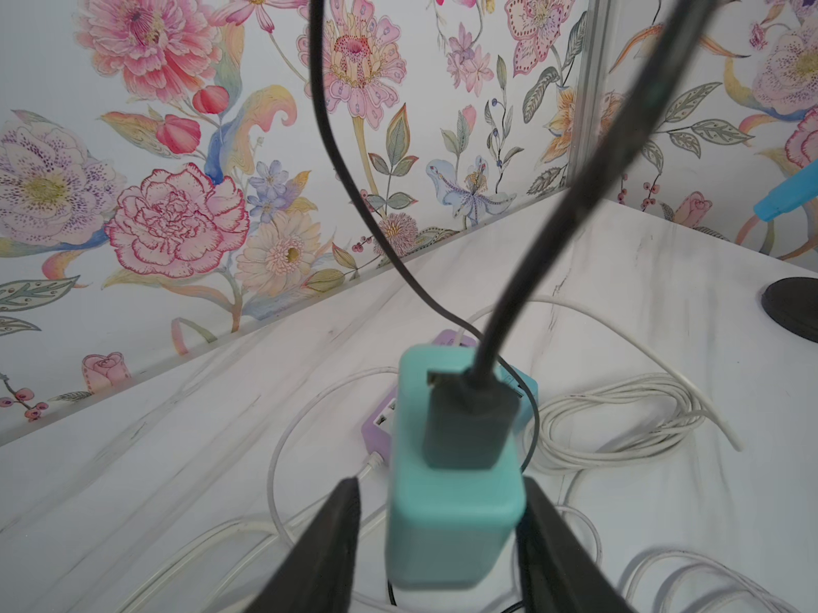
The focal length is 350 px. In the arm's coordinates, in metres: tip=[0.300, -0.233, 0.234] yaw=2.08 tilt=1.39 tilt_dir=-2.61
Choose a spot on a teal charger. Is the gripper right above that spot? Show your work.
Teal charger: at (453, 535)
Spot straight below the gripper: (438, 498)
Gap right in the picture: about 0.004 m
Gap up in the picture: about -0.014 m
Picture right, in the arm's axes = (cos(yaw), sin(yaw)) = (cos(2.08), sin(2.08)) = (-0.487, 0.873)
Picture up, in the arm's axes = (-sin(yaw), cos(yaw)) = (-0.873, -0.487)
Move = gap right * picture right + gap up * picture up = 0.004 * (-0.487, 0.873) + (-0.014) * (-0.873, -0.487) = (0.010, 0.010) m
Target = tip + move = (0.300, -0.233) + (0.010, 0.010) = (0.310, -0.223) m
Distance to move = sqrt(0.010^2 + 0.010^2) = 0.014 m
Lined up (within 0.02 m)? 0.014 < 0.02, so yes
